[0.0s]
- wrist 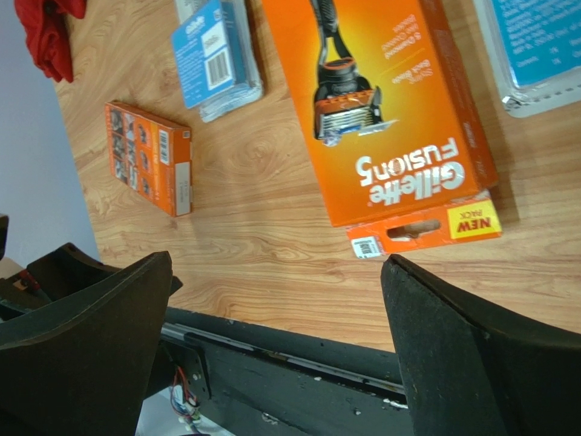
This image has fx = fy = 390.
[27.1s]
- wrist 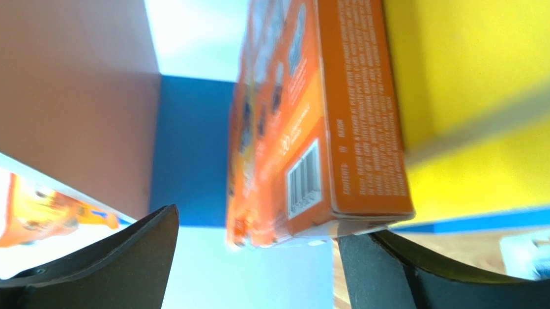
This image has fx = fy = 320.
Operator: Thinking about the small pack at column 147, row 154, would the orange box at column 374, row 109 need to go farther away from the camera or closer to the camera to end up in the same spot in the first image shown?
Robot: Farther
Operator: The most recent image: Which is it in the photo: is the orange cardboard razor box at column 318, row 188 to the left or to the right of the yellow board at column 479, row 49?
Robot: Left
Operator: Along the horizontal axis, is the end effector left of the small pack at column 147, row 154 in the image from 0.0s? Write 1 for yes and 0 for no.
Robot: 0
